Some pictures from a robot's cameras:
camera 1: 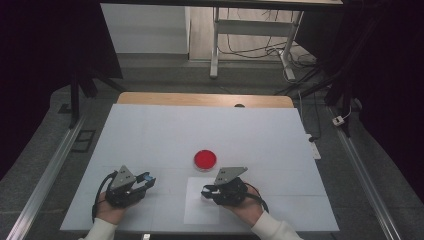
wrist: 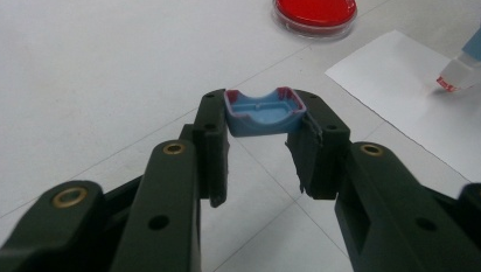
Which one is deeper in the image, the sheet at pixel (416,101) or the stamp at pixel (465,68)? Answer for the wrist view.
The sheet

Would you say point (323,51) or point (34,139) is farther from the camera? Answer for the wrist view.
Point (323,51)

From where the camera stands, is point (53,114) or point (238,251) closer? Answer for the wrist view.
Point (238,251)

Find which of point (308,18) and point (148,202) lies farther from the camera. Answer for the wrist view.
Point (308,18)

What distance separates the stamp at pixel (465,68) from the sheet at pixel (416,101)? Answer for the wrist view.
~3.4 cm

